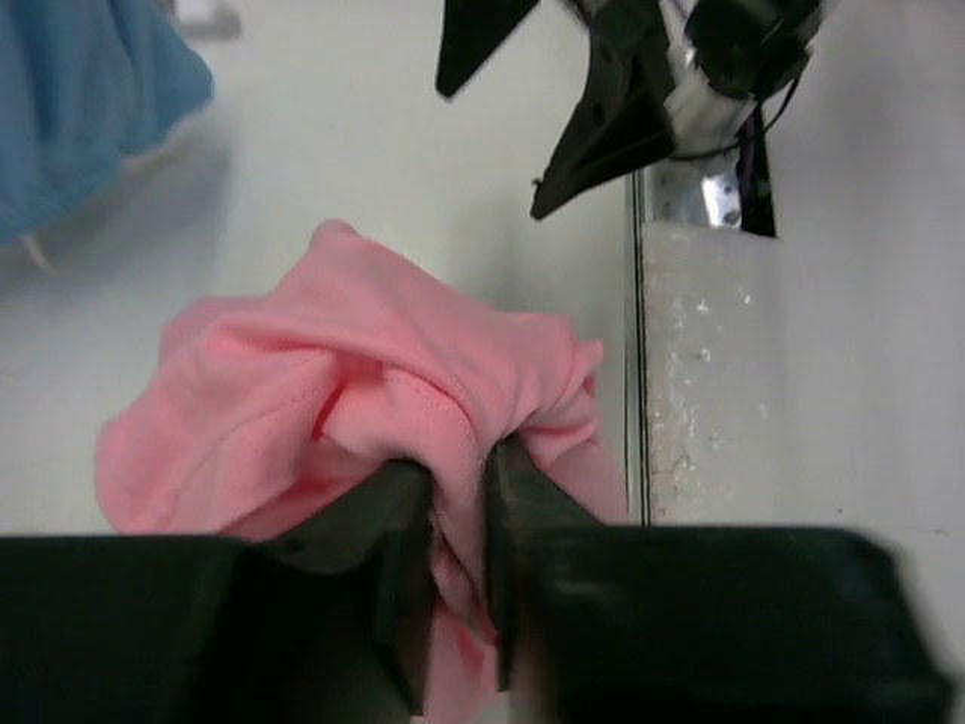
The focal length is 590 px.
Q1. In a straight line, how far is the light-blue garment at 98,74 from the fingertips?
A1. 13.7 in

